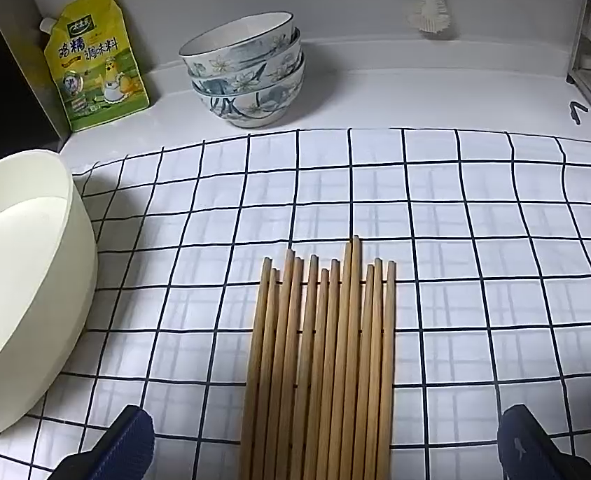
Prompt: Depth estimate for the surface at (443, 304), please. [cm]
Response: 28.0 cm

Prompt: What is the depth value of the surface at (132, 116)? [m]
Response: 0.523 m

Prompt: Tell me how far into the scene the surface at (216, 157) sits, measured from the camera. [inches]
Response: 15.8 in

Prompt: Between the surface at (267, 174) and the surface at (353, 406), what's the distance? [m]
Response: 0.220 m

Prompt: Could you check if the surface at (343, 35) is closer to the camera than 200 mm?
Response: no

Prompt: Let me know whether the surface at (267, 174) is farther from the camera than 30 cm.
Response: yes

